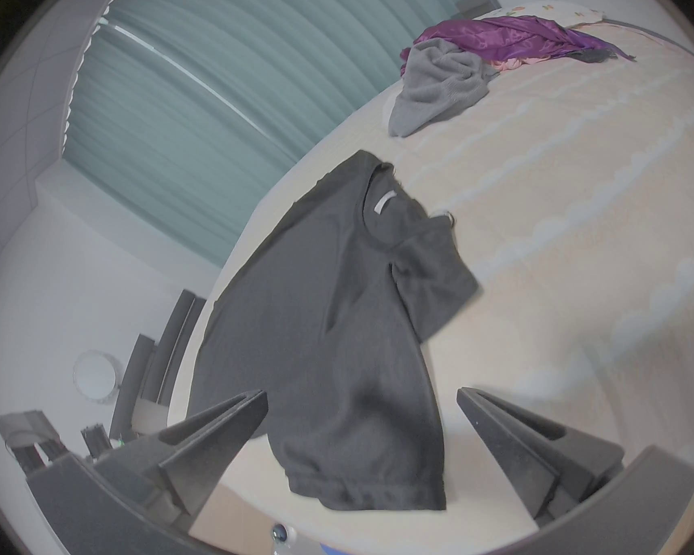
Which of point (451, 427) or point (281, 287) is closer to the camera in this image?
point (451, 427)

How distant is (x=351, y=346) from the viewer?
0.16 m

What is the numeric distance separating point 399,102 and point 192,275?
2616 millimetres

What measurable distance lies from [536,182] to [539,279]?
85 millimetres

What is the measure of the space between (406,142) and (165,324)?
2.58 meters

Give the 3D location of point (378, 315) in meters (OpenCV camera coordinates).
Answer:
(0.024, 0.029, 0.158)

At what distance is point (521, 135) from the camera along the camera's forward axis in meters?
0.14

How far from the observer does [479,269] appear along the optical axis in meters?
0.12

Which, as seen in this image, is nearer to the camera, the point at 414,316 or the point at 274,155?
the point at 414,316

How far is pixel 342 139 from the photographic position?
2.162 ft

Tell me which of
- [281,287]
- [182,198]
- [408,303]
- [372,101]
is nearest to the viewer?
[408,303]

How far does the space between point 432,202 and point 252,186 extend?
1838 millimetres

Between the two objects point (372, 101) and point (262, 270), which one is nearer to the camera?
point (262, 270)

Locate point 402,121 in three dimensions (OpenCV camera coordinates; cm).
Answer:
(9.0, -26.3, 30.0)

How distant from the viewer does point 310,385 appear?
166mm

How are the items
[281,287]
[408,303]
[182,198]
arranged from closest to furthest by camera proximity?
[408,303] < [281,287] < [182,198]

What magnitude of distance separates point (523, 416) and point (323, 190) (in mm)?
409

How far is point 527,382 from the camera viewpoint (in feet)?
0.23

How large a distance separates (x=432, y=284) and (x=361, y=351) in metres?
0.07

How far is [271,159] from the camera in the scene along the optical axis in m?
1.46

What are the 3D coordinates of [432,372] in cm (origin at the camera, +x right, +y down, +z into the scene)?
(4.9, 5.5, 10.8)

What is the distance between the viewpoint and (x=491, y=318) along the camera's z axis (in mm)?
101

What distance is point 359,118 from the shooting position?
2.412 ft
